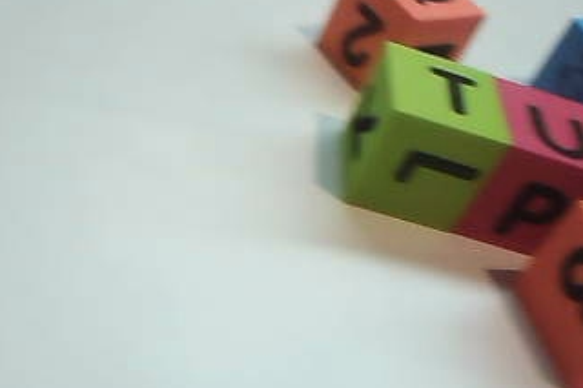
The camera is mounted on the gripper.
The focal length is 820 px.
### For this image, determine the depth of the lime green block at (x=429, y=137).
I'd estimate 31 cm.

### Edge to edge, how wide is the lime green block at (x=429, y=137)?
I'd put it at 6 cm.

